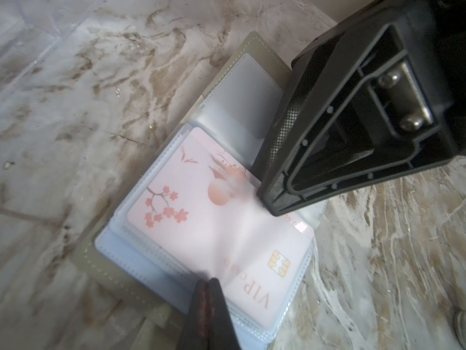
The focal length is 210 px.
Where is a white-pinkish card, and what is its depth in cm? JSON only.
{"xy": [199, 212], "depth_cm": 9.8}
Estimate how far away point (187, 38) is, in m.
0.158
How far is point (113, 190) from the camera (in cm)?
10.4
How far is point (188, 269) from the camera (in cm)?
9.1
